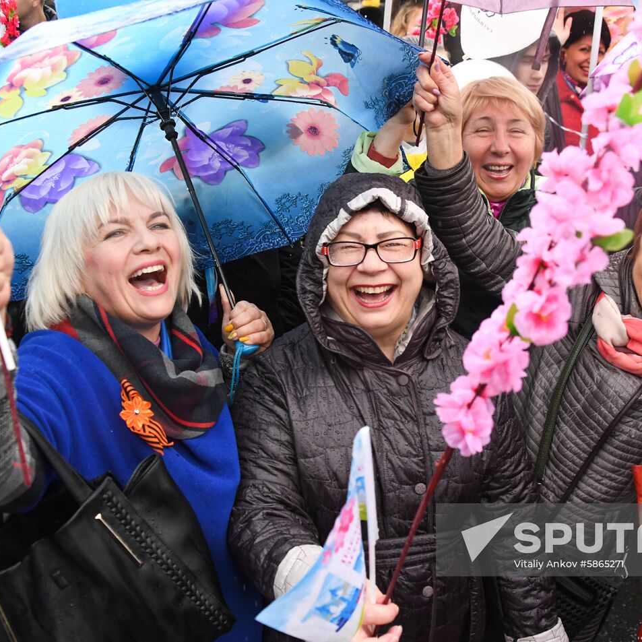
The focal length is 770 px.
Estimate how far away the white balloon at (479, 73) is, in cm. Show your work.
Edges: (457, 83), (511, 73)
Physical size ≈ 22.7 cm
Size in the image = √((511 - 457)² + (83 - 73)²) = 55 px
Distance = focal length × physical size / size in the image = 770 × 22.7 / 55 = 317.8 cm
